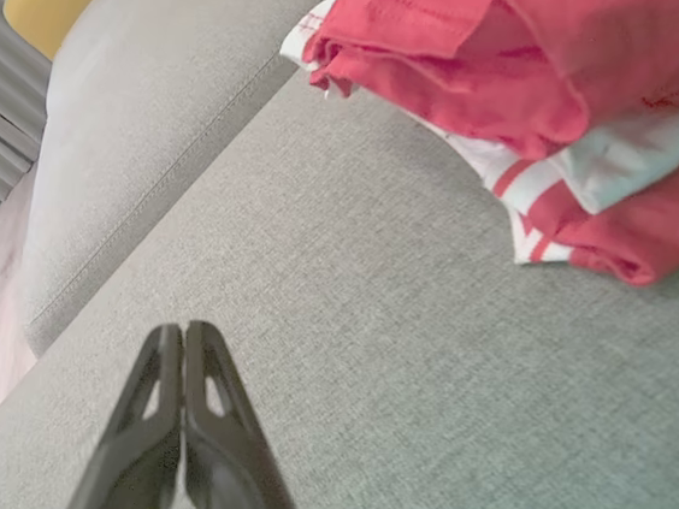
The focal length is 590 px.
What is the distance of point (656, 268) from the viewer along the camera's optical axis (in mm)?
159

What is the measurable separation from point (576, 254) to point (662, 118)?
0.04m

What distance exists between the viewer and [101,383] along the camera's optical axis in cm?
29.5

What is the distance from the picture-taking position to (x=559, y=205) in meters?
0.18

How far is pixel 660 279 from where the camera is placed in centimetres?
16.8

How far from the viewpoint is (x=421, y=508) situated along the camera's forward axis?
0.16 m

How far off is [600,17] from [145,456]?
11.3 centimetres

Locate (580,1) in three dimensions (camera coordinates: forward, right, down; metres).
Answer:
(0.127, 0.043, -0.047)

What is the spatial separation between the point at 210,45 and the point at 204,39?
27mm

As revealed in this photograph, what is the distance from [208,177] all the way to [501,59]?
285 mm

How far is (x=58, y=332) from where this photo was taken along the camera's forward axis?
0.61m

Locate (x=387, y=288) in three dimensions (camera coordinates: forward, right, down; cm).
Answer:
(21.6, 1.5, 1.2)

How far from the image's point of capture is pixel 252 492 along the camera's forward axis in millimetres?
67

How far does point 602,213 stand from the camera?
0.17 meters

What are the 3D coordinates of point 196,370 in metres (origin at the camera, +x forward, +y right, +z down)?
(0.087, -0.021, 0.018)

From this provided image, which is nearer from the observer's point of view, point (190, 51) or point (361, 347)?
point (361, 347)

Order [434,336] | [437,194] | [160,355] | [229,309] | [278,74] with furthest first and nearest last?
[278,74] > [229,309] > [437,194] > [434,336] > [160,355]

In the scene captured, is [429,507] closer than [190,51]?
Yes

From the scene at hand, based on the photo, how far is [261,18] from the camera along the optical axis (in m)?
0.63

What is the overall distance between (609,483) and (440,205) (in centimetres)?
10.8

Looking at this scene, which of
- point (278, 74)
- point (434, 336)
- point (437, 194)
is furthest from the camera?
point (278, 74)

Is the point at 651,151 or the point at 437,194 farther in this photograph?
the point at 437,194

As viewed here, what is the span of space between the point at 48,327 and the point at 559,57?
0.62 meters
